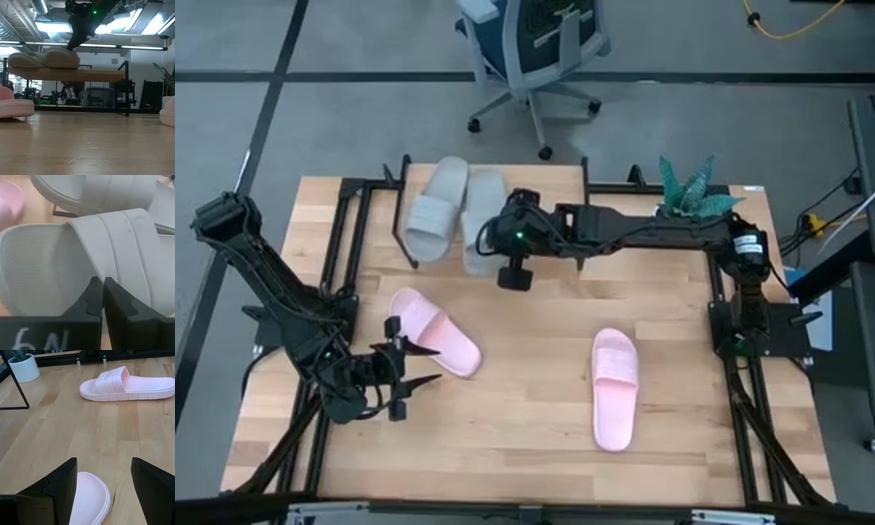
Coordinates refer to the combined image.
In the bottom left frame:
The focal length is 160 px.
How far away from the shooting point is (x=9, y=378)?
2.253 feet

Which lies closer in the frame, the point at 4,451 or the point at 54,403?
the point at 4,451

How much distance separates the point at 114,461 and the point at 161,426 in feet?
0.45

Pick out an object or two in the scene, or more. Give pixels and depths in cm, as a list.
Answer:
- pink slide [88, 505]: 20.8 cm

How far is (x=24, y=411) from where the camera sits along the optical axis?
1.549ft

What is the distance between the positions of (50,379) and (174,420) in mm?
462

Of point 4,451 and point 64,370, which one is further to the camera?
point 64,370

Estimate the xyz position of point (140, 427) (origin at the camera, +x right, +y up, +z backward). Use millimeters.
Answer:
(118, 22, -348)

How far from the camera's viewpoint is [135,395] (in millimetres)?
412

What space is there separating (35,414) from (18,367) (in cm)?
26.8

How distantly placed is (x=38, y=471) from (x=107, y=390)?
0.27 meters

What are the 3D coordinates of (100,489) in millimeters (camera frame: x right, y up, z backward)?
(18, -73, -220)

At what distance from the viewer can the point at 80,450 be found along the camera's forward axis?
0.32 metres

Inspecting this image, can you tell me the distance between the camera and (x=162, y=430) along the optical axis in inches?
13.09

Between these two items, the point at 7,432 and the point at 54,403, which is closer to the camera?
the point at 7,432

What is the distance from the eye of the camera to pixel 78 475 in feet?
0.79

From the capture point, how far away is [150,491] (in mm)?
73

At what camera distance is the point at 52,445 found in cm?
34.5
